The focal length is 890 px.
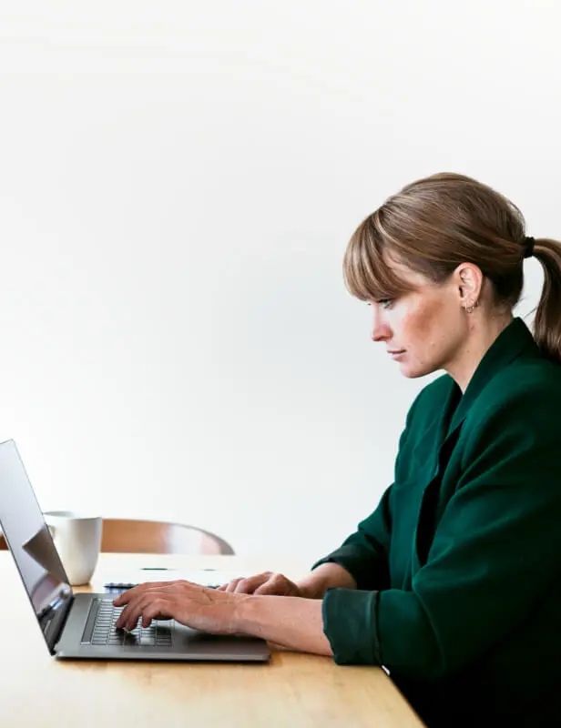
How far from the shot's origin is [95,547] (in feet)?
4.98

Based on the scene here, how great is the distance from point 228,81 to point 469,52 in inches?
30.5

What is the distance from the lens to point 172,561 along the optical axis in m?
1.78

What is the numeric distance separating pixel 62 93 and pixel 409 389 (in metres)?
1.43

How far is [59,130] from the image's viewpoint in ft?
9.03

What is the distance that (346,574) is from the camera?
155cm

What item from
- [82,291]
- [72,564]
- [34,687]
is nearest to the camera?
[34,687]

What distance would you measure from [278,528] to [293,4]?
1.65 metres

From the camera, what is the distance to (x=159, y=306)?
2785 mm

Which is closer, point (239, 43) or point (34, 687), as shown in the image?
point (34, 687)

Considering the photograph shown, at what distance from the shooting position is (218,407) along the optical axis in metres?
2.82

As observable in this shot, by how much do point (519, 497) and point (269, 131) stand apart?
6.29 ft

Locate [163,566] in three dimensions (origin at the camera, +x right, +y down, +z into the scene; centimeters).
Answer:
(-22, 39, 171)

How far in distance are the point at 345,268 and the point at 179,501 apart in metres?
1.53

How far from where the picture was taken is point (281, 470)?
9.35 feet

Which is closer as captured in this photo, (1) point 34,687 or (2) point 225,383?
(1) point 34,687

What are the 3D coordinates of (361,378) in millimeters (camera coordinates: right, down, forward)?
(258, 45, 2867)

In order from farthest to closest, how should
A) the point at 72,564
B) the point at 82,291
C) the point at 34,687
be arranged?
1. the point at 82,291
2. the point at 72,564
3. the point at 34,687

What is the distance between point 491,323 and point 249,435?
1525 millimetres

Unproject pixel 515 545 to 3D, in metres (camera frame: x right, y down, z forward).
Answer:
(0.30, 0.23, 1.13)

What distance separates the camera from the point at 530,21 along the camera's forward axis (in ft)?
9.36

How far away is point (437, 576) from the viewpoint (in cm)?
112

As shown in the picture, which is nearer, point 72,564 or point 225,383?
point 72,564
